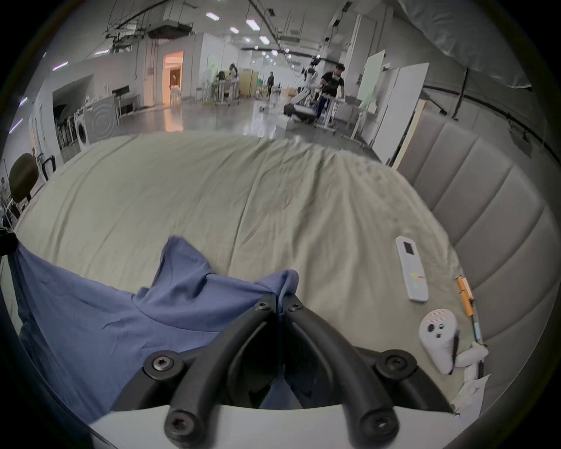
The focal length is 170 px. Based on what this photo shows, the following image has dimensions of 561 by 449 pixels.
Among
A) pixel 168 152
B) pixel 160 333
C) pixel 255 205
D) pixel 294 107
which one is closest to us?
pixel 160 333

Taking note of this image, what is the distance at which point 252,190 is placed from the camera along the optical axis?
13.65 inches

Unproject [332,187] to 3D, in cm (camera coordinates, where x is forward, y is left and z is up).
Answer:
(41.1, -13.3, 9.7)

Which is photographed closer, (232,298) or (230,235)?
(232,298)

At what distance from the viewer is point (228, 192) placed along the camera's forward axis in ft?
1.09

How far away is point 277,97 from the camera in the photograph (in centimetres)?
498.4

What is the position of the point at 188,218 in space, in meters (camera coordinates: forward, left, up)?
(0.265, 0.163, 0.010)

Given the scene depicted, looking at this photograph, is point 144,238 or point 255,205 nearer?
point 144,238

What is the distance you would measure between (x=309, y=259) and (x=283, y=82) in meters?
6.81

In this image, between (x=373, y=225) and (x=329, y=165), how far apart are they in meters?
0.27

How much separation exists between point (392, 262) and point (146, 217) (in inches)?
18.89

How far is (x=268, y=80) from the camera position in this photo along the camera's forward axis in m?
4.57

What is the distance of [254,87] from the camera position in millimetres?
4777

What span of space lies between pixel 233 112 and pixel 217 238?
409.2 centimetres

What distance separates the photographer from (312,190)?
0.38 meters

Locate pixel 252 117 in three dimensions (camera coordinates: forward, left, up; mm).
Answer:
(2975, 587, 2228)

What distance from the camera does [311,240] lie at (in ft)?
0.91

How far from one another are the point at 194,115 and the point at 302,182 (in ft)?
13.29

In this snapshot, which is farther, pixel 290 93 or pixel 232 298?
pixel 290 93

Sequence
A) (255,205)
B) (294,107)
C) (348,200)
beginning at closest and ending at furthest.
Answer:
(255,205) → (348,200) → (294,107)

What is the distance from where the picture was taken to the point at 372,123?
2601 millimetres

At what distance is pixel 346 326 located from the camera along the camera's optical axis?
185mm

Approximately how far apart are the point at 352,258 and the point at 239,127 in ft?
9.34
